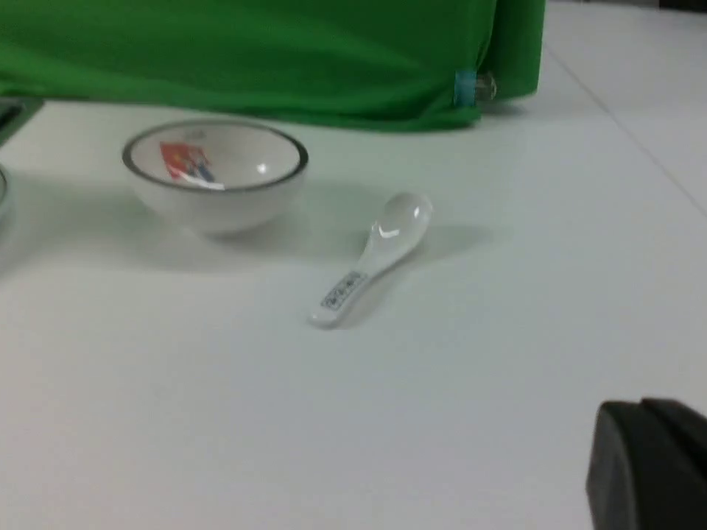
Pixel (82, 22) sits 59.5 cm from the camera.
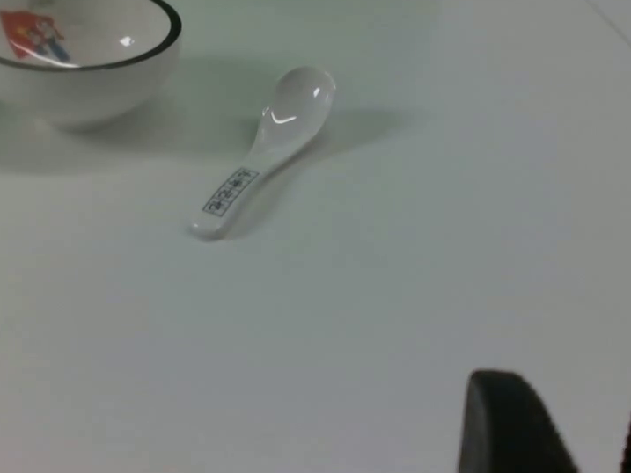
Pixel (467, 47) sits 56.7 cm from the camera.
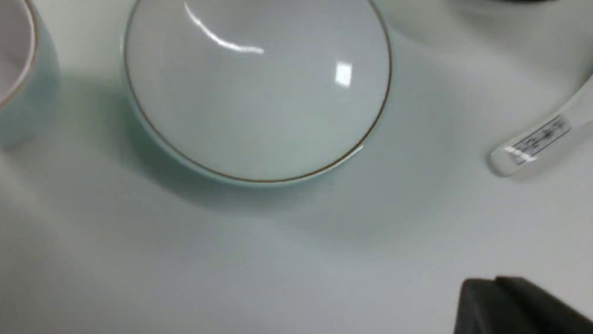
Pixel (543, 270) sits 30.0 cm from the camera.
